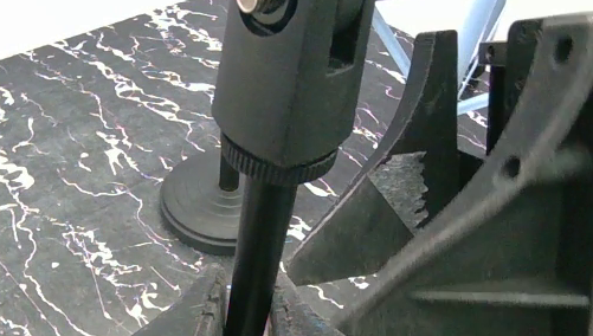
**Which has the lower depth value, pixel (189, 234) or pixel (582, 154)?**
pixel (582, 154)

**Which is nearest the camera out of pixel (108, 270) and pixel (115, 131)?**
pixel (108, 270)

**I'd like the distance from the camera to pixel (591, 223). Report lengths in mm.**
143

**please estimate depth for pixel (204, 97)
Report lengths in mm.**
548

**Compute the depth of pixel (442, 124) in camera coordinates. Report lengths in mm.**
220

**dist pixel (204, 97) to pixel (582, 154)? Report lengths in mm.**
447

